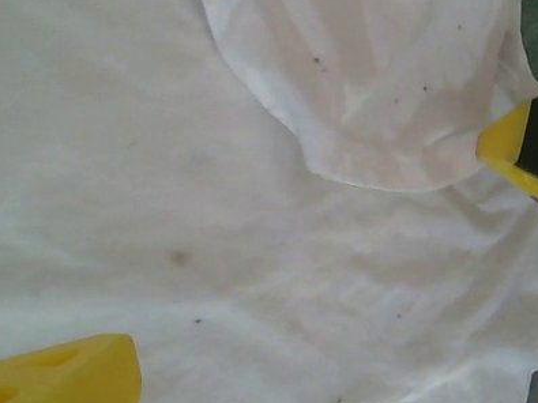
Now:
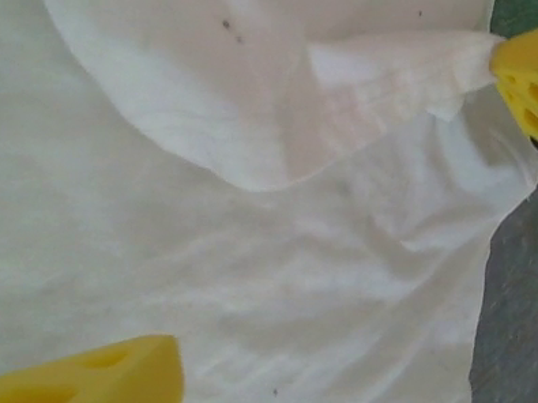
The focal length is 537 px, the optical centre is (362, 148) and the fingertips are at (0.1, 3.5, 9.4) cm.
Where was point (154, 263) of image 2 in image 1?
[306, 212]
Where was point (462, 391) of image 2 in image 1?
out of view
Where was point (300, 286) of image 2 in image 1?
[405, 234]
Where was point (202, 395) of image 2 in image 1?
[347, 313]
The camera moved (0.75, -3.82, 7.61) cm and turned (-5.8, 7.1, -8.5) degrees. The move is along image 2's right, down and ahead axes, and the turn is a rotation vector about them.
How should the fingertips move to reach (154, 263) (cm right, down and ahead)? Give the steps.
Match in image 1: (306, 212)
Lens distortion: small
With the camera's turn undone = (306, 212) rotated by (5.8, -7.1, 8.5) degrees = (233, 144)
Disparity in y = 144 - 263 = -119 px
Pixels from centre = 144 - 148 = -4 px
Depth = (focal length × move down - pixels from centre × move ahead) / disparity = (537 × (-3.82) - (-4) × 7.61) / (-119) = (-2051.34 - (-30.44)) / (-119) = -2020.9 / (-119) = 17.0 cm
Right of the camera = (x - centre x) × depth / focal length = (154 - 362) × 17.0 / 537 = -6.6 cm
Down from the camera = (y - centre y) × depth / focal length = (263 - 148) × 17.0 / 537 = 3.6 cm
From the fingertips = (right, down, depth) - fingertips = (-6.6, 3.6, 17.0) - (0.1, 3.5, 9.4) = (-6.7, 0.1, 7.6) cm
Between the fingers? no
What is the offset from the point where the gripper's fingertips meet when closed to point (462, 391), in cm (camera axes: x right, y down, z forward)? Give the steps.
Match in image 1: out of view, so can't triangulate
Depth by eye ≈ 30.4 cm
Right of the camera = (x - centre x) × depth / focal length = (462 - 362) × 30.4 / 537 = 5.7 cm
Down from the camera = (y - centre y) × depth / focal length = (391 - 148) × 30.4 / 537 = 13.8 cm
From the fingertips = (right, down, depth) - fingertips = (5.7, 13.8, 30.4) - (0.1, 3.5, 9.4) = (5.6, 10.3, 21.0) cm
Between the fingers? no
